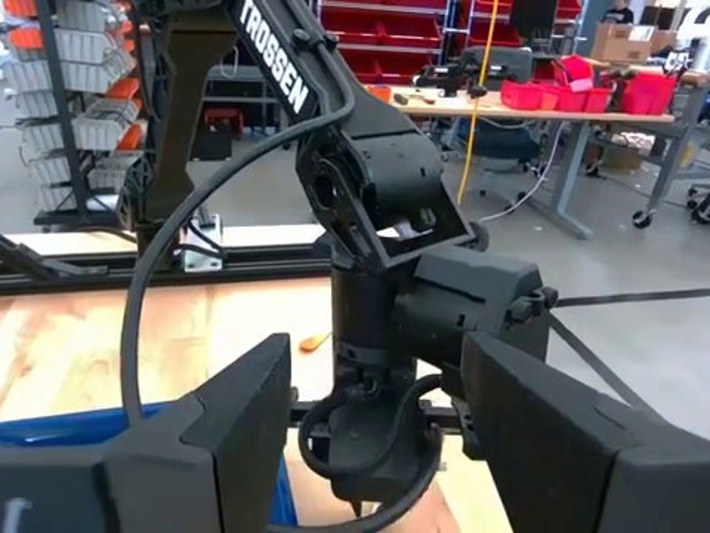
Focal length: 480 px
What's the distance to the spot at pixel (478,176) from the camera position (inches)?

150.6

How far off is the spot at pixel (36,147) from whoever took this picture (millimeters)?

2352

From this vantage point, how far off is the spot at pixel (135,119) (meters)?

2.811

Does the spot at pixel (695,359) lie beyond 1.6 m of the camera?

yep

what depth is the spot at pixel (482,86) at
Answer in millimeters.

2613

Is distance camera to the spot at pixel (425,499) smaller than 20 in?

yep

